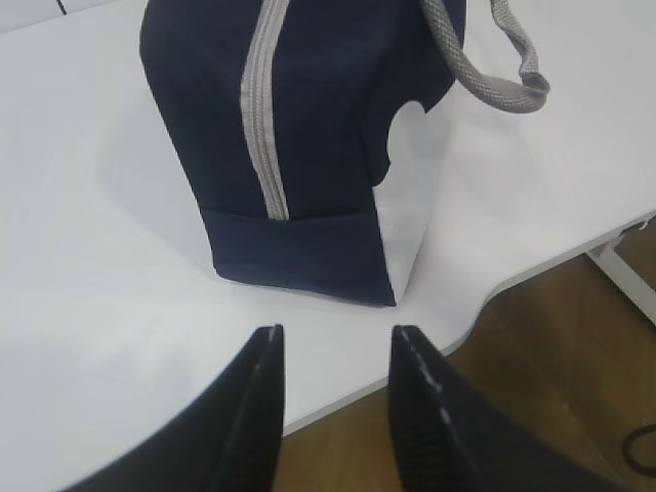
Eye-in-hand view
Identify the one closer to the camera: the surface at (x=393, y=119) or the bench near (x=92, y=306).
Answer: The surface at (x=393, y=119)
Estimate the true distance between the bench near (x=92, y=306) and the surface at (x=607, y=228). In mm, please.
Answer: 390 millimeters
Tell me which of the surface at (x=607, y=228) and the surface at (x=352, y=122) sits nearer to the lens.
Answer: The surface at (x=352, y=122)
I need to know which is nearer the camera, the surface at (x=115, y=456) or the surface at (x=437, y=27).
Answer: The surface at (x=437, y=27)
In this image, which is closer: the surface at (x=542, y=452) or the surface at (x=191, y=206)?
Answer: The surface at (x=542, y=452)
